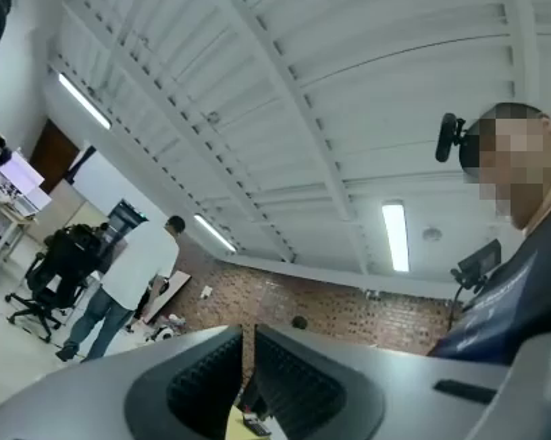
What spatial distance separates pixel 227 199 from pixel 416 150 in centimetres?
284.5

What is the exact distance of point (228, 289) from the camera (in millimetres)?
4385

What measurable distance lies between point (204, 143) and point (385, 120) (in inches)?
84.62

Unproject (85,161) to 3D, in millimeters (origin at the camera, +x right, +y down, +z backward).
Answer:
(-5855, -1915, -4666)

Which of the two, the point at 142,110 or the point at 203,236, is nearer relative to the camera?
the point at 142,110

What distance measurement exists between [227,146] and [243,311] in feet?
10.066

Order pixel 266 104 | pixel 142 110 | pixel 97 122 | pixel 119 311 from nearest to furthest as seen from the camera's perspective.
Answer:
pixel 119 311 < pixel 266 104 < pixel 142 110 < pixel 97 122

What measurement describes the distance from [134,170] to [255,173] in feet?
8.924

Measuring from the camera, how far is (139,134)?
2.945 metres

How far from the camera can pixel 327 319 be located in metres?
2.977

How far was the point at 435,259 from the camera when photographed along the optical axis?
2497mm

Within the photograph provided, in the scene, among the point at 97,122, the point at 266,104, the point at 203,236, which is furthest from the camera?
the point at 203,236

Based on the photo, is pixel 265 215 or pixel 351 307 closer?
pixel 351 307

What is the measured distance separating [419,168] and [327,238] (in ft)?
5.799

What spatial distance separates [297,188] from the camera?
2609mm

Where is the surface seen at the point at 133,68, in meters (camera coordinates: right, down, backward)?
(-1.620, -1.842, -1.741)

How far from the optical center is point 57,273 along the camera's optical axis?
1.166 meters

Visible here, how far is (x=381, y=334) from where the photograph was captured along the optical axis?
2466 millimetres

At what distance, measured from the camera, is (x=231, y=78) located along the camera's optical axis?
1706 millimetres

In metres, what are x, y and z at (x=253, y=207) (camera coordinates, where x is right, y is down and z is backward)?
(-0.355, -0.209, -3.278)

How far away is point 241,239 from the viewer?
4.715 m

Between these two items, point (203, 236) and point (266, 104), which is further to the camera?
point (203, 236)

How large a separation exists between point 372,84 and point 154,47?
2183 mm
